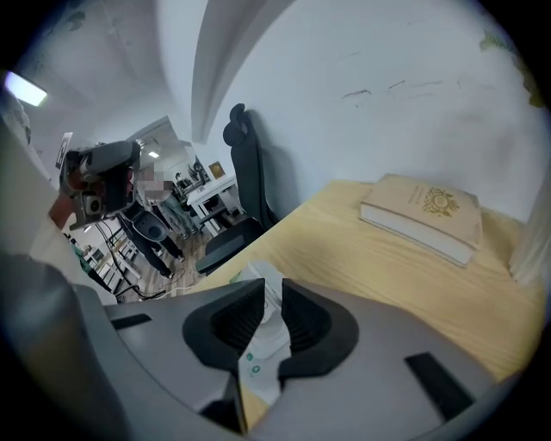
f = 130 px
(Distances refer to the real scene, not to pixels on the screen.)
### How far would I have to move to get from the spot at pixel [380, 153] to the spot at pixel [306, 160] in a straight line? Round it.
It comes to 29 cm.

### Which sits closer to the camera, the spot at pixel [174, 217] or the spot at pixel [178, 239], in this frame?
The spot at pixel [174, 217], it seems.

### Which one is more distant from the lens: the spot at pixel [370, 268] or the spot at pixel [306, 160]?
That would be the spot at pixel [306, 160].

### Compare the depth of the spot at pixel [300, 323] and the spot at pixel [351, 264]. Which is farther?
The spot at pixel [351, 264] is deeper.

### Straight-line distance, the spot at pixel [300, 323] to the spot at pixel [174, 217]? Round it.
Just about 297 cm.

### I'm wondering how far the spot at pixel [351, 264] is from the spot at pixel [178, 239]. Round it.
Best guess: 339 cm.

